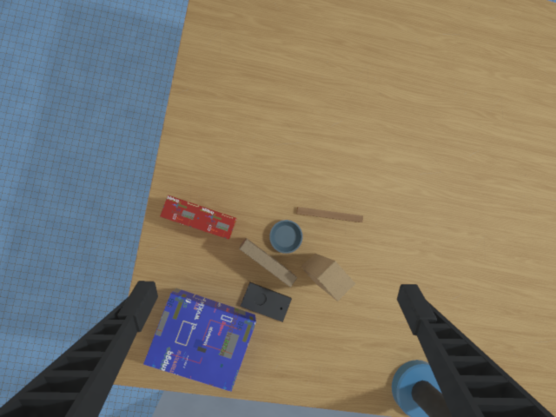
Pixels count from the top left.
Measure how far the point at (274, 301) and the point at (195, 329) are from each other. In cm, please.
Approximately 12.8 cm.
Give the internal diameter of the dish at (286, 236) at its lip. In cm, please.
Approximately 5.0 cm.
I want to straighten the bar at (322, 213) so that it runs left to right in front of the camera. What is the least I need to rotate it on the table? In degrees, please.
Approximately 7°.
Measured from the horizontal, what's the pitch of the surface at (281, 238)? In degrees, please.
Approximately 0°.
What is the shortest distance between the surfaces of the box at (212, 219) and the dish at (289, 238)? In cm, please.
Approximately 5.9 cm.
